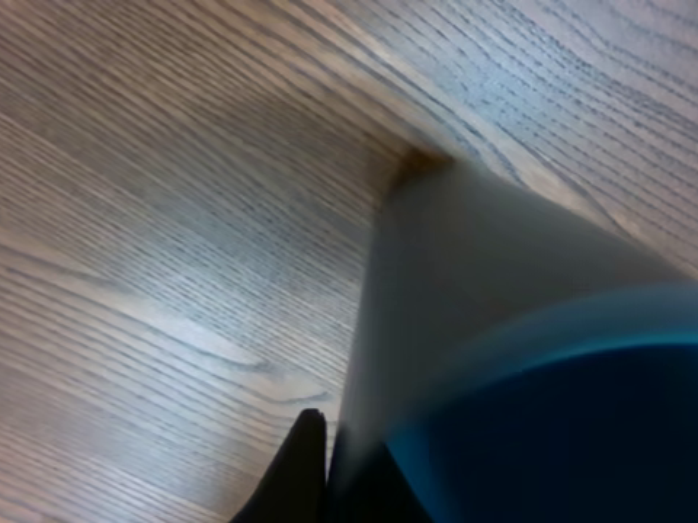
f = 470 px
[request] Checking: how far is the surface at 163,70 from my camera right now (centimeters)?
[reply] 19.4 cm.
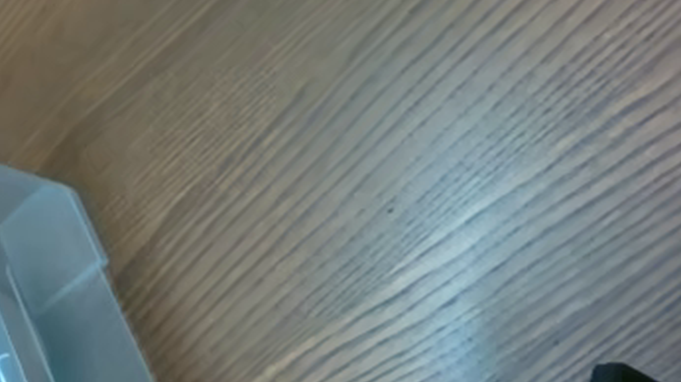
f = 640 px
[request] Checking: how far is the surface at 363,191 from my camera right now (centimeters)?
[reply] 37.1 cm.
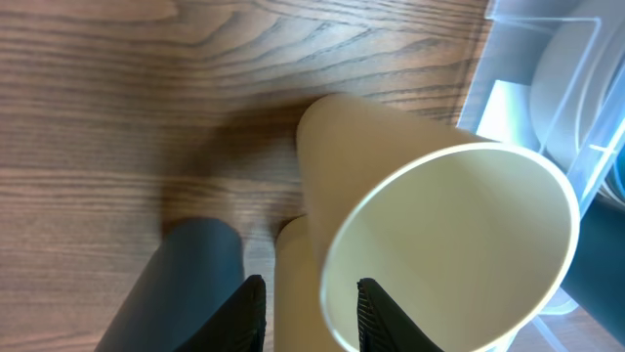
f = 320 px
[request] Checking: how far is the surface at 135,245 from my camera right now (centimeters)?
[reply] 26.8 cm.
